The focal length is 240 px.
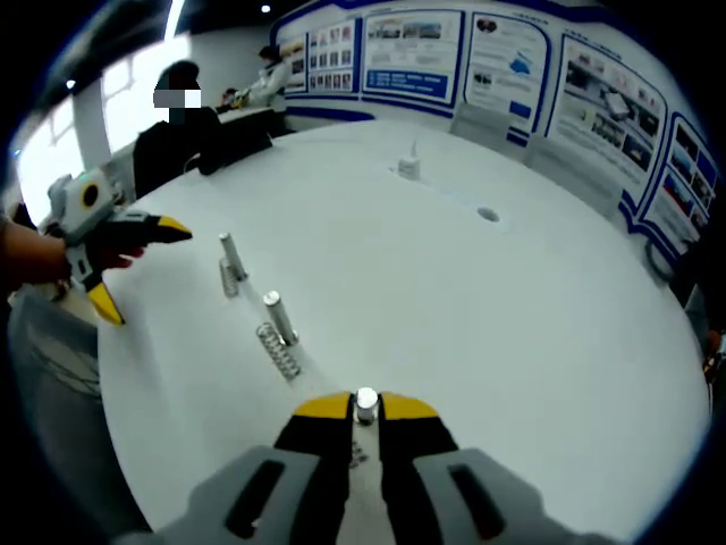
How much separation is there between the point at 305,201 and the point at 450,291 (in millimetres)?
251

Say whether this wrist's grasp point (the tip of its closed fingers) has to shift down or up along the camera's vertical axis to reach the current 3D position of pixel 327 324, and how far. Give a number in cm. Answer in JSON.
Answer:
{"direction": "up", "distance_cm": 2.4}

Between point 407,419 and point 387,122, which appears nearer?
point 407,419

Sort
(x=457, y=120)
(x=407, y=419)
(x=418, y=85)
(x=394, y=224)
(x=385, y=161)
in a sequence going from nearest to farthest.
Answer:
(x=407, y=419) < (x=394, y=224) < (x=385, y=161) < (x=457, y=120) < (x=418, y=85)

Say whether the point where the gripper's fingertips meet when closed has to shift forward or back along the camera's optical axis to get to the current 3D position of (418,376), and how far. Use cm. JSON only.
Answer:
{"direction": "forward", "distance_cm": 5.0}

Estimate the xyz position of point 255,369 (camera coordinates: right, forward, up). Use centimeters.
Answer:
(-9.1, 17.1, -7.2)

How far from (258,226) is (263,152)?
39.1cm

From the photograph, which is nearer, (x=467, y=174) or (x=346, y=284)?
(x=346, y=284)

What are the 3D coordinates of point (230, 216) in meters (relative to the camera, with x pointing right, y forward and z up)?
(-0.212, 0.321, 0.100)

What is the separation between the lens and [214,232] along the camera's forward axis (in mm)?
293

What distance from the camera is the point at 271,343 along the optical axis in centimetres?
18.6

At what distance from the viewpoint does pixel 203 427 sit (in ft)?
0.42

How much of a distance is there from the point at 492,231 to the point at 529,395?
0.809 ft

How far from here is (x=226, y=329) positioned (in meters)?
0.19

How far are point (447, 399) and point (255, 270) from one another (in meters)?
0.23

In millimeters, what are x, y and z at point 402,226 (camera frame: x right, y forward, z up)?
(47, 311, 72)

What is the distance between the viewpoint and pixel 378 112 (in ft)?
7.19

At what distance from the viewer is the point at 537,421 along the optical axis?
140 millimetres

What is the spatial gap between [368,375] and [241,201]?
34.7cm

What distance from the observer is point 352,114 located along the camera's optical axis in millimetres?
2442

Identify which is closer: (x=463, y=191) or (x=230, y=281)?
(x=230, y=281)

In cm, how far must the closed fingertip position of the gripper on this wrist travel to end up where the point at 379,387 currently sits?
4.7

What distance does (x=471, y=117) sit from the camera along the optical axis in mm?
1385

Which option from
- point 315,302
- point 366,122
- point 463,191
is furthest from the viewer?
point 366,122

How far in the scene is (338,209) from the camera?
1.094 ft

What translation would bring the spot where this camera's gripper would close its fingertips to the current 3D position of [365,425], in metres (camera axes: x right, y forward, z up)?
(-0.005, 0.023, -0.041)

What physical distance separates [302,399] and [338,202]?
279 mm
